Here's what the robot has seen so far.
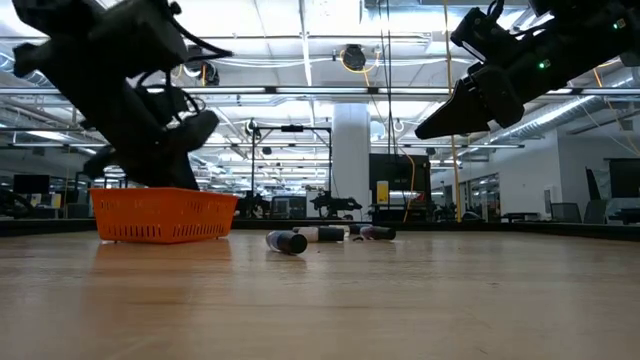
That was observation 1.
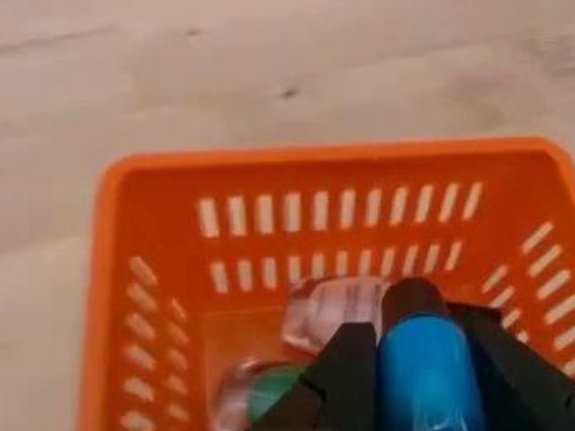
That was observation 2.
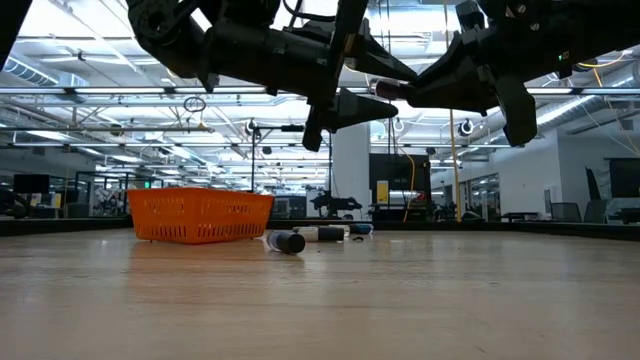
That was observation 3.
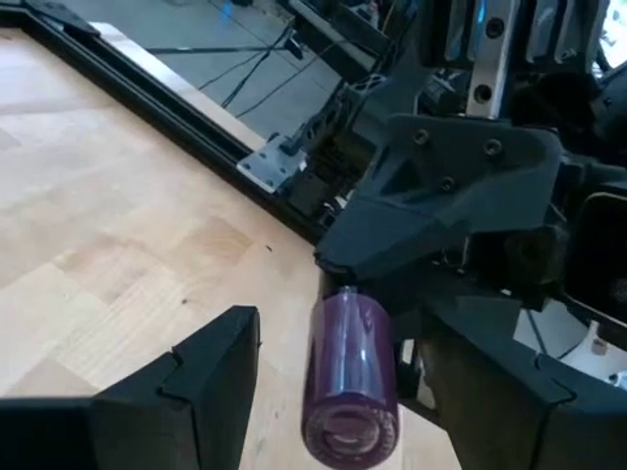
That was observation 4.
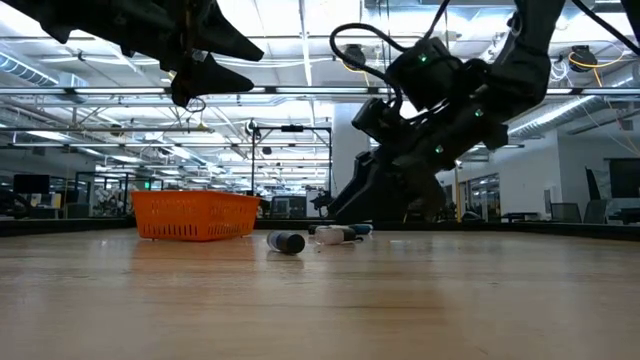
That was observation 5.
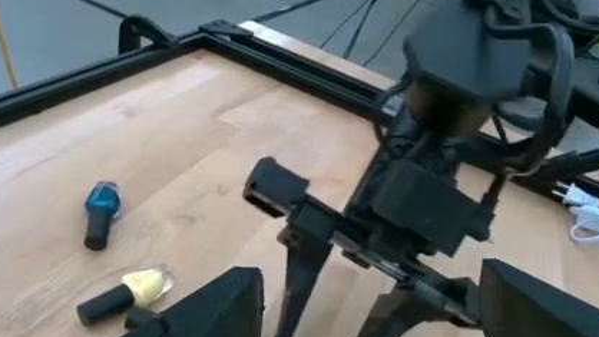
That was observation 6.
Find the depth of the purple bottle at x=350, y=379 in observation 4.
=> 3.1 inches.
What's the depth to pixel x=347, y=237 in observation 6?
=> 11.2 inches.
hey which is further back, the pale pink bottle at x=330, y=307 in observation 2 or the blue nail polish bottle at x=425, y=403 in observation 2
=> The pale pink bottle.
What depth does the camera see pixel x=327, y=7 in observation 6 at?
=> 156.2 inches.
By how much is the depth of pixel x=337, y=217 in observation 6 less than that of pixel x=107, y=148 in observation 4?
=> 4.0 inches.
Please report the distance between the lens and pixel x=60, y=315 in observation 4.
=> 9.3 inches.
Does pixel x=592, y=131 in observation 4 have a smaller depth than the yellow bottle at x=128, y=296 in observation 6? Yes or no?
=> Yes.
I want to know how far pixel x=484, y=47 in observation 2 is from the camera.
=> 9.3 inches.
